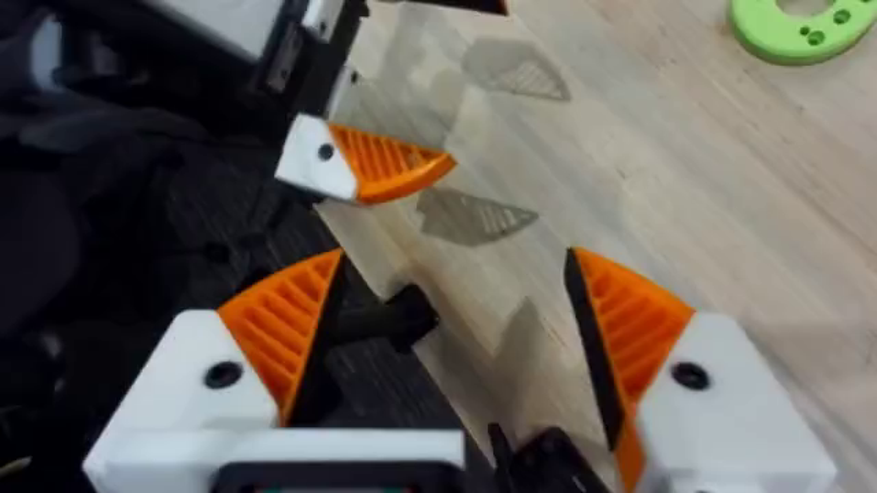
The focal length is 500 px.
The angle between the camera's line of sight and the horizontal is 67 deg.
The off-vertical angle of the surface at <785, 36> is 88 deg.
